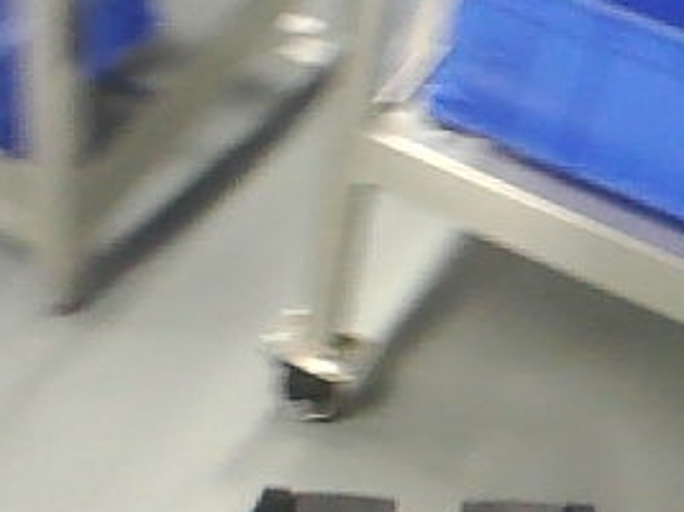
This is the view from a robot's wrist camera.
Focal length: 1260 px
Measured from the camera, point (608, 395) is 1.39 m away.
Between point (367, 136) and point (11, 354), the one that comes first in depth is point (367, 136).
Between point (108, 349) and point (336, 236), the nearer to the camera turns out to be point (336, 236).
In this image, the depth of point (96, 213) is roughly 1.27 m.
